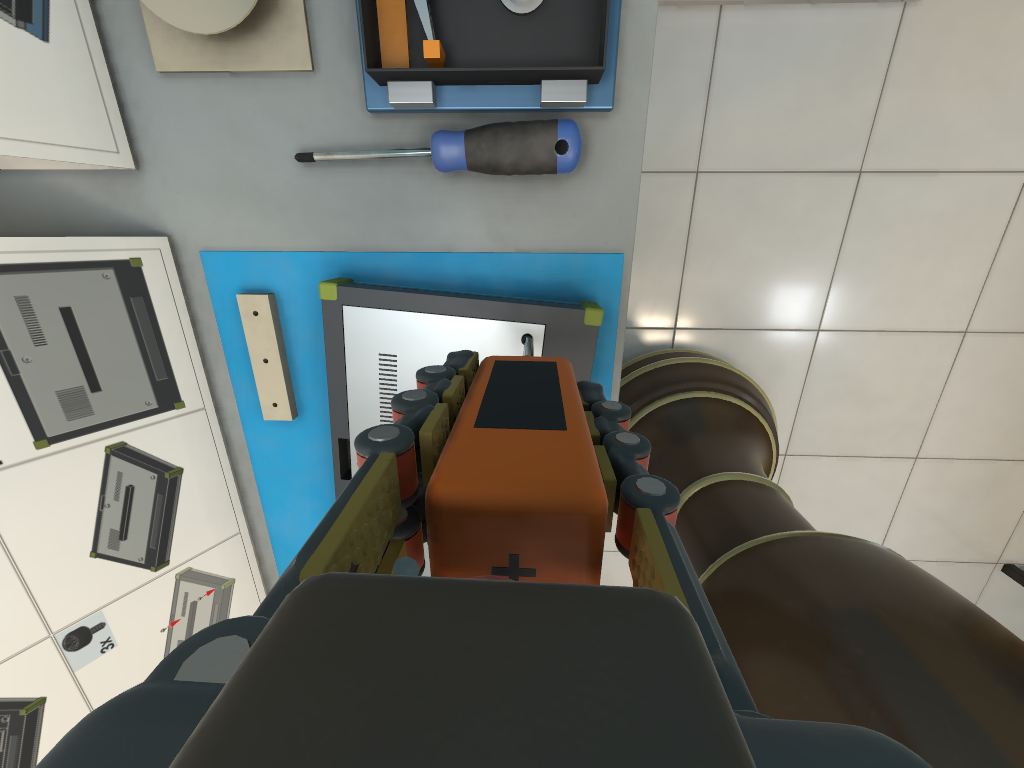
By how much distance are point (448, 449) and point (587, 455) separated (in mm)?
35

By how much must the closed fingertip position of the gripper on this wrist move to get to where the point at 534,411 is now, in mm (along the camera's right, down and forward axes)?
(2, -5, -44)

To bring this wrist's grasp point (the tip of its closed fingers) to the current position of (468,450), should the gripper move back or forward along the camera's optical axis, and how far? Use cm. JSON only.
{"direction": "back", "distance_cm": 6.6}

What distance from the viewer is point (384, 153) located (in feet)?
0.93

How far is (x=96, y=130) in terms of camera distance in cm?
28.1

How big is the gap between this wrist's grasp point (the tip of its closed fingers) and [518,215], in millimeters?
197

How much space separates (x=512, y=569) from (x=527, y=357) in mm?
103

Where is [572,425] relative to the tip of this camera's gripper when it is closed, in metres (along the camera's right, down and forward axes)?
(0.012, -0.002, -0.052)

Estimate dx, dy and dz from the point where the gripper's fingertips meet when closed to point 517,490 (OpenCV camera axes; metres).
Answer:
(-0.004, 0.009, -0.080)

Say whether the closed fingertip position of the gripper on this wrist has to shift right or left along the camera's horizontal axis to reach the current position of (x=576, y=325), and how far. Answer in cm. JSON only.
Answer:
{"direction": "right", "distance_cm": 4.2}

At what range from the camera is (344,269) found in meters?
0.32

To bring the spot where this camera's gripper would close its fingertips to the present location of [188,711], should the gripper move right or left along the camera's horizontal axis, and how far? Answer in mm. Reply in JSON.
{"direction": "left", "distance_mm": 38}

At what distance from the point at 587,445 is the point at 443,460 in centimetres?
3.7

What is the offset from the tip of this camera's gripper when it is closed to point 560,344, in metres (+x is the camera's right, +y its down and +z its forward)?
(0.031, -0.043, 0.135)

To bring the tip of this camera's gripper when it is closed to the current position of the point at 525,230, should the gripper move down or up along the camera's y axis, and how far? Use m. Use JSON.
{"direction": "up", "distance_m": 0.131}

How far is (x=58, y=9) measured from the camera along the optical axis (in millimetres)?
258

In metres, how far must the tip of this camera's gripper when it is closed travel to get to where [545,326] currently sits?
0.15

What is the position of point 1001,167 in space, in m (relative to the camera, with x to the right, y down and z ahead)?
(1.207, -0.534, 1.004)

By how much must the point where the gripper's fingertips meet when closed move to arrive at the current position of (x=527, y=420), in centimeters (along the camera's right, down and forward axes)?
(0.0, -0.3, -5.0)

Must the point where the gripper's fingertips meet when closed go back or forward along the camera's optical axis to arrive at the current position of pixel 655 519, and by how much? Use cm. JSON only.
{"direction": "back", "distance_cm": 7.2}
